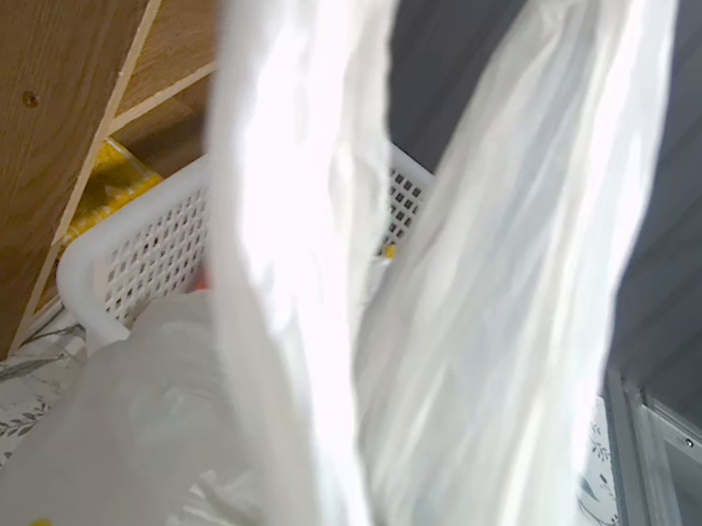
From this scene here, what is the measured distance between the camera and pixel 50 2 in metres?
0.29

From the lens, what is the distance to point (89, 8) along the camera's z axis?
0.29m

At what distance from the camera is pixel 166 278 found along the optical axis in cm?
46.5

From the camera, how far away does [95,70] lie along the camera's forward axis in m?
0.30

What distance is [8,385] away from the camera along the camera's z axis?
0.41 meters

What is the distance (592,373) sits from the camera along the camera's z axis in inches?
2.55

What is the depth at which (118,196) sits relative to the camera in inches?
19.17

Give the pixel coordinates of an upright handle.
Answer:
(311, 40)

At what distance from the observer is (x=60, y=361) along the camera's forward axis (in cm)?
43.5
